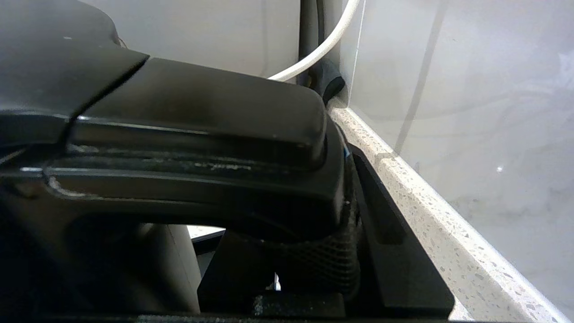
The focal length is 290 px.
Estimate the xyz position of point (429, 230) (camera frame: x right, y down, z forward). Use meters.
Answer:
(0.114, 0.054, 0.230)

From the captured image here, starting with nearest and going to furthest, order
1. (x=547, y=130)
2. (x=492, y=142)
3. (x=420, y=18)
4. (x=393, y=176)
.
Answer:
(x=547, y=130), (x=492, y=142), (x=420, y=18), (x=393, y=176)

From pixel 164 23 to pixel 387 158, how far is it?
259mm

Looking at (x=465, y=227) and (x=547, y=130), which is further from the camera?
(x=465, y=227)

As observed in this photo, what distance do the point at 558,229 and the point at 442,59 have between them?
12.5cm

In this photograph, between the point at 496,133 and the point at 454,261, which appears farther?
the point at 454,261

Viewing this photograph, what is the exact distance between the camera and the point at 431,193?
236 mm

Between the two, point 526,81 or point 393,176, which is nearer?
point 526,81

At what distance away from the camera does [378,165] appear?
0.921 ft

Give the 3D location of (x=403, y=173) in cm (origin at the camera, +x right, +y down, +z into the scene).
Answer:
(10.3, 0.9, 25.7)

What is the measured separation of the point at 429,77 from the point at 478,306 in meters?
0.17

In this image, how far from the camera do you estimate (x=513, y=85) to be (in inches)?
6.32

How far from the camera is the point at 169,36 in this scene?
29.6 cm

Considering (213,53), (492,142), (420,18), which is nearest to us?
(492,142)

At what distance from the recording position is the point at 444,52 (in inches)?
7.88

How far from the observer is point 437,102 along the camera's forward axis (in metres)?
0.21

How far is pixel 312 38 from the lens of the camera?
366 millimetres

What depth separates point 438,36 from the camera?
0.20 m

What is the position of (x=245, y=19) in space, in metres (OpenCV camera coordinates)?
(-0.047, -0.160, 0.318)

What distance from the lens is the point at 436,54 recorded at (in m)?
0.21

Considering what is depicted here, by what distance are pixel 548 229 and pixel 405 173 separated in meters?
0.11

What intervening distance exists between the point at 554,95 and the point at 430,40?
9.2cm

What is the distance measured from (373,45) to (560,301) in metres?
0.23
